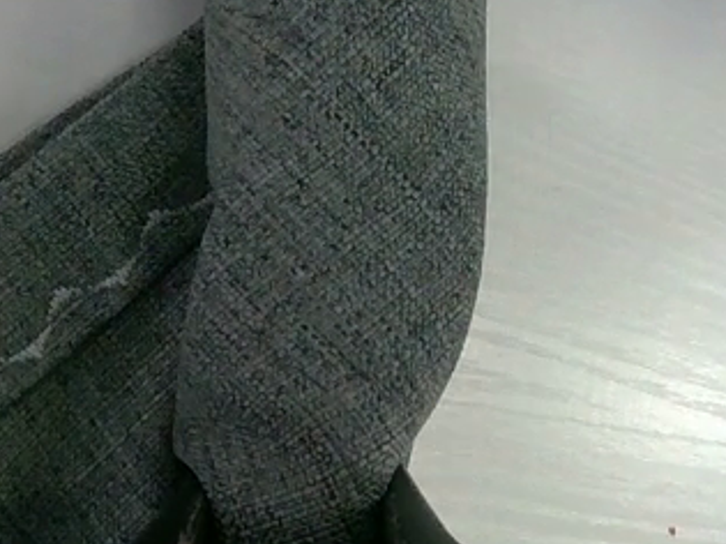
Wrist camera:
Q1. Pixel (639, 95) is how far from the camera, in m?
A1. I'd say 0.200 m.

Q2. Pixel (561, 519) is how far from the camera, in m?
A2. I'd say 0.181 m.

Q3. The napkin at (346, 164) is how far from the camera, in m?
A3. I'd say 0.134 m.

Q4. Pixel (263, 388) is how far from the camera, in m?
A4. I'd say 0.124 m.

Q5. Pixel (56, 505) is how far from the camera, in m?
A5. I'd say 0.131 m.

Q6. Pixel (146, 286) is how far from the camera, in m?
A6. I'd say 0.143 m.

